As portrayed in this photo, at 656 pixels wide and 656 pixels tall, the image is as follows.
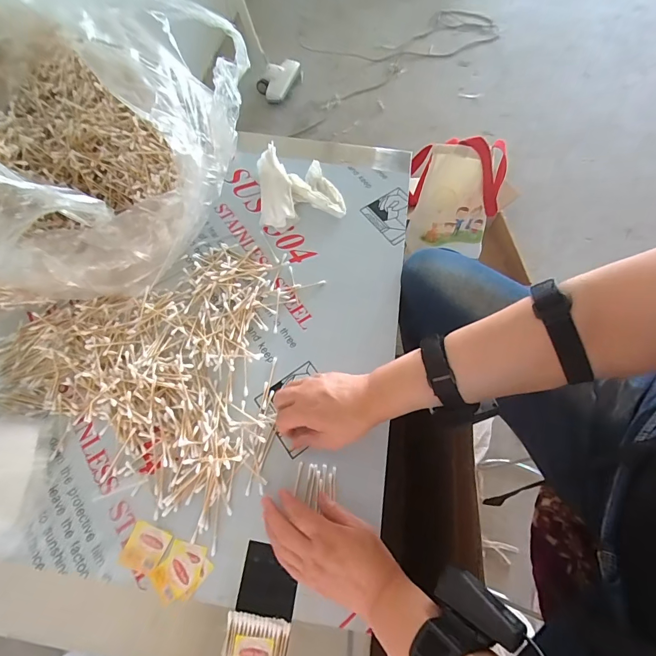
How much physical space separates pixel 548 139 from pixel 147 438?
1566 millimetres

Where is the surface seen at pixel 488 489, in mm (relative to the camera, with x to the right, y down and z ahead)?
(360, 362, 852)

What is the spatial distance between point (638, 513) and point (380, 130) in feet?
4.553

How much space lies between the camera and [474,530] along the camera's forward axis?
51.0 cm

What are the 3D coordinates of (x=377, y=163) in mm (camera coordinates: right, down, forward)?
(89, -299, 691)

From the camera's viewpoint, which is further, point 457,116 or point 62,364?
point 457,116

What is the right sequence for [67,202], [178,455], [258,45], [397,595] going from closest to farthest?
[397,595] → [67,202] → [178,455] → [258,45]

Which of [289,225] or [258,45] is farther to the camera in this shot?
[258,45]

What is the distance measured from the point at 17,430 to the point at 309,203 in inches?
20.10

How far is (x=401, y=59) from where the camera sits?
4.927 ft

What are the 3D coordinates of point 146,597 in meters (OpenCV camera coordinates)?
(-0.194, 0.289, 0.408)

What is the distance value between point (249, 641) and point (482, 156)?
3.166ft

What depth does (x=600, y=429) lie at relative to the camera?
0.419 metres

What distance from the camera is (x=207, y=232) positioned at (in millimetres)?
617

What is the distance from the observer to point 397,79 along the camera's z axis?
1445mm

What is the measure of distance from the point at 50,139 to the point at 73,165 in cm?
4.1

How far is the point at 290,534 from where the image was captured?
1.291 feet

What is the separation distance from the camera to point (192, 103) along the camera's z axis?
0.564 meters

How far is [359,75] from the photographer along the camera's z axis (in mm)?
1473

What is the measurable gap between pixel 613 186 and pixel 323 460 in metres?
1.383

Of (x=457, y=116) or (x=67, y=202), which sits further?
(x=457, y=116)

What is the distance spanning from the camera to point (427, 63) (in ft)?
4.971

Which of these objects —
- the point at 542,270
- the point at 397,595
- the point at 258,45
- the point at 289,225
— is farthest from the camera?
the point at 258,45
